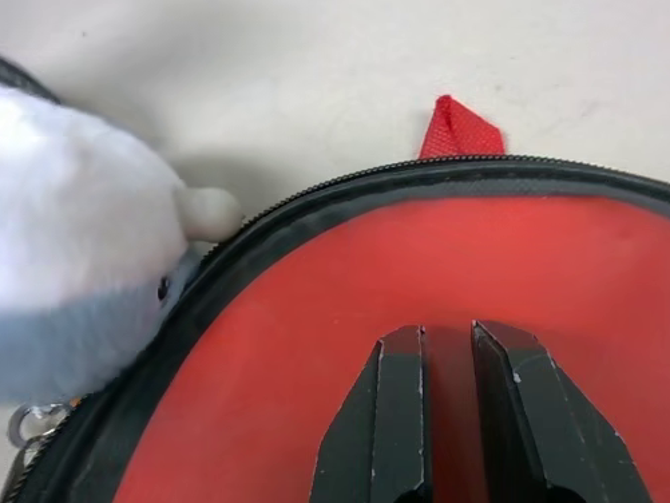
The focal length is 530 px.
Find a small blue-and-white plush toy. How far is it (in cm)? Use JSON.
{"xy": [82, 225], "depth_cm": 9.4}
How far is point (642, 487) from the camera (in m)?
0.06
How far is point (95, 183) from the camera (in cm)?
9.7
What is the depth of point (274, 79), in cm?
18.2
